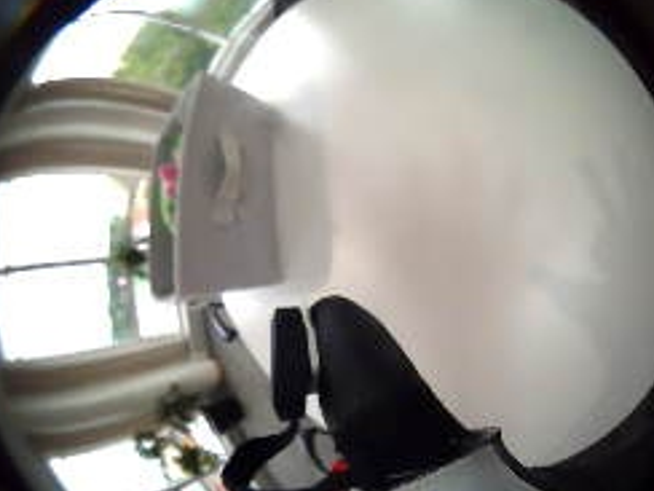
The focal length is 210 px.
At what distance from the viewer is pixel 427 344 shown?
0.601ft

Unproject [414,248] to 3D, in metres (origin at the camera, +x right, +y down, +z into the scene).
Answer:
(0.085, 0.002, 0.196)

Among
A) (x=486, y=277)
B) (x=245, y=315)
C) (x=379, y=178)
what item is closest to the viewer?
(x=486, y=277)

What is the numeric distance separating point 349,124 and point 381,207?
115mm

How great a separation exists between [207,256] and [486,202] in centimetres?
28.9

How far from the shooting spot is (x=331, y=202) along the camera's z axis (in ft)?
0.824

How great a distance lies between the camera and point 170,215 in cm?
30.6

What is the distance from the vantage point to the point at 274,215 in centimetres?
30.6

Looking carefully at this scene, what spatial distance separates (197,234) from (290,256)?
128 mm

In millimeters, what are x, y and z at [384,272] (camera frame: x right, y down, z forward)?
(60, 28, 213)

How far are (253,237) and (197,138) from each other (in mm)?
152

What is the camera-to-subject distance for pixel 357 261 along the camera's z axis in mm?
231

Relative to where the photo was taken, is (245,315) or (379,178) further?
(245,315)

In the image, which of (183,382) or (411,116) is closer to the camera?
(411,116)

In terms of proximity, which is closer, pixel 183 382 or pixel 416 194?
pixel 416 194

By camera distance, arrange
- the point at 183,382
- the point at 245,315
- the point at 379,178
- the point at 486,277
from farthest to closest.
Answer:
1. the point at 183,382
2. the point at 245,315
3. the point at 379,178
4. the point at 486,277

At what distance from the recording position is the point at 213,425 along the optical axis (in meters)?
1.115

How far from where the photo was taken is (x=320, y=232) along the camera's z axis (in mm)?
260

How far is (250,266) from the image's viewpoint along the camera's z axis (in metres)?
0.260

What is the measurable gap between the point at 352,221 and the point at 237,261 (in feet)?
0.490

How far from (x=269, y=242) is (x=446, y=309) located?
235 mm

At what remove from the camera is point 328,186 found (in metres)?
0.254

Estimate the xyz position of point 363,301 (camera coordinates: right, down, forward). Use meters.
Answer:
(0.041, 0.062, 0.225)
